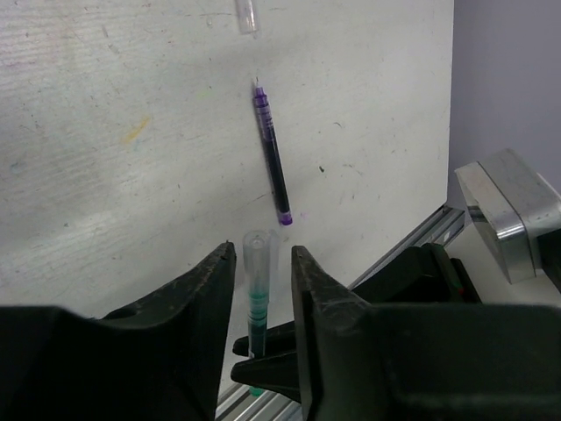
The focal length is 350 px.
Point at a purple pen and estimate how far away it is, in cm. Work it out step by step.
Location: (272, 162)
Endpoints: (256, 83), (286, 224)
Size in the image = √((286 − 256)² + (224 − 83)²) = 144 px
Physical size ≈ 11.7 cm
Depth = focal length × physical size ÷ size in the image = 350 × 11.7 ÷ 144 = 28.4 cm
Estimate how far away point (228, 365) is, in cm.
30.2
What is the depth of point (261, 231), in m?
0.292
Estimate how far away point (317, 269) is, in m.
0.113
